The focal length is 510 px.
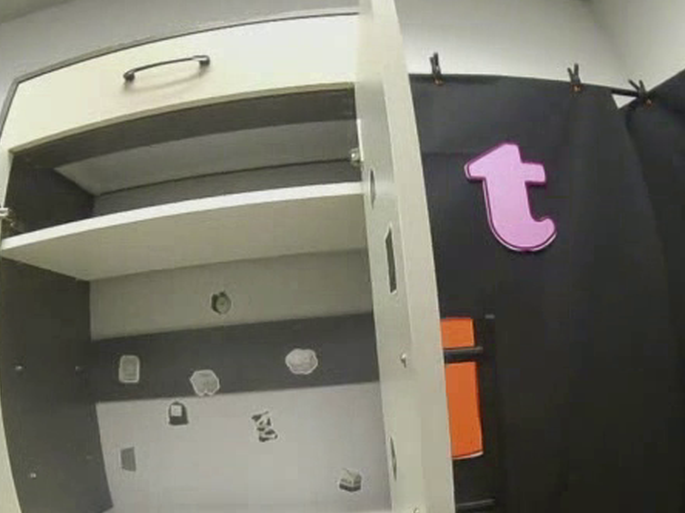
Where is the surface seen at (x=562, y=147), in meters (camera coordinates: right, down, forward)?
(0.616, -0.390, 1.312)

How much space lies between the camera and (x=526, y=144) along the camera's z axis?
1309 mm

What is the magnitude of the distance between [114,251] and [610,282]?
1.16 metres

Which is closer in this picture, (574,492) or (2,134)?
(2,134)

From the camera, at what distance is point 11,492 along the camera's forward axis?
517 millimetres

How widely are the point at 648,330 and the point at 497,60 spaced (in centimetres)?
141.6

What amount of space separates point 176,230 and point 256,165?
0.32 m

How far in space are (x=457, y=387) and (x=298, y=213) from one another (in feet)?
2.17

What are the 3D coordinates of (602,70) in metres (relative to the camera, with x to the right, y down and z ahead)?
(1.154, -1.071, 1.951)

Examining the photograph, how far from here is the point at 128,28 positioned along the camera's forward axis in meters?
1.77

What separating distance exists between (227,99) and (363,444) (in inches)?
27.91

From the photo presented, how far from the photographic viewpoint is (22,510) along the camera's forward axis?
0.55m

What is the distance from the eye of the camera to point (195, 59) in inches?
27.15

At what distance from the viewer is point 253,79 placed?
68.7 centimetres

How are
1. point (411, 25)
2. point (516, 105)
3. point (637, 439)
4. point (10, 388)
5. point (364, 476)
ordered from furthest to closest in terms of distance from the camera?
point (411, 25) > point (516, 105) > point (637, 439) > point (364, 476) > point (10, 388)

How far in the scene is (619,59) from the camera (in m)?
2.01

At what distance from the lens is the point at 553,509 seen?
0.99m

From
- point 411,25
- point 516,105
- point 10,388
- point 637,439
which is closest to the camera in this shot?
point 10,388

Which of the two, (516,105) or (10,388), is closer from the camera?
(10,388)

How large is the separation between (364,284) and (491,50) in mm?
1604

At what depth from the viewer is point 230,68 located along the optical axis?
69.5 cm

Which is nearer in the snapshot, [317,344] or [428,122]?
[317,344]

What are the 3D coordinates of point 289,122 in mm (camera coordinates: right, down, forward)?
(-87, -252, 784)
